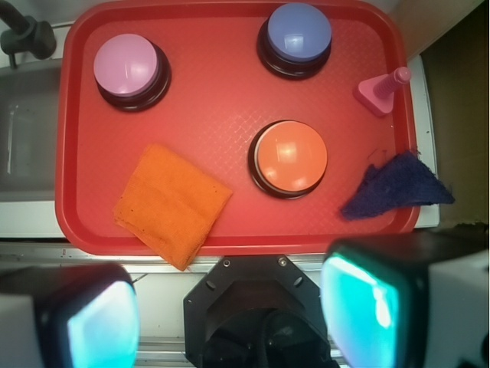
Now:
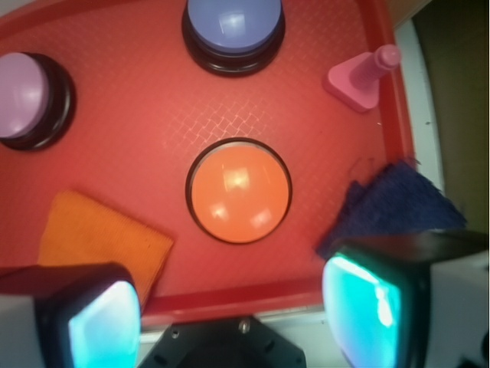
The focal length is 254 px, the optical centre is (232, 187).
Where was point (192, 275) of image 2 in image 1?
[242, 221]
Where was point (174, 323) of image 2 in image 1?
[227, 255]
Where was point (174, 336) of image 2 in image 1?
[225, 265]
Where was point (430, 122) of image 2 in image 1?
[429, 131]
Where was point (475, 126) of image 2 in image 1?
[462, 132]
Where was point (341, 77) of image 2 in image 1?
[367, 88]
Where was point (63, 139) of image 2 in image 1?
[157, 106]
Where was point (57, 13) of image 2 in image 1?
[163, 14]
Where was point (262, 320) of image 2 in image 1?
[294, 263]
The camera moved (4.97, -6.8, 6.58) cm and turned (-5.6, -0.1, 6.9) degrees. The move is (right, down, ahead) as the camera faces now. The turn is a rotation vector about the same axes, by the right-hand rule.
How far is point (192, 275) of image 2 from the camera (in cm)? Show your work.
In image 1: (242, 221)
Lens distortion: small
With the camera's turn undone = (242, 221) rotated by (5.6, 0.1, -6.9) degrees = (245, 195)
Parallax in y = 195 - 275 = -80 px
Pixels from centre = 195 - 187 = 8 px
Depth = (focal length · move down - pixels from centre · move ahead) / parallax = (254 · (-6.8) - 8 · 6.58) / (-80) = (-1727.2 - 52.64) / (-80) = -1779.84 / (-80) = 22.2 cm
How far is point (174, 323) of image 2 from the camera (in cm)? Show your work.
In image 1: (227, 255)
Lens distortion: small
With the camera's turn undone = (227, 255) rotated by (5.6, 0.1, -6.9) degrees = (234, 229)
Parallax in y = 229 - 323 = -94 px
Pixels from centre = 229 - 187 = 42 px
Depth = (focal length · move down - pixels from centre · move ahead) / parallax = (254 · (-6.8) - 42 · 6.58) / (-94) = (-1727.2 - 276.36) / (-94) = -2003.56 / (-94) = 21.3 cm
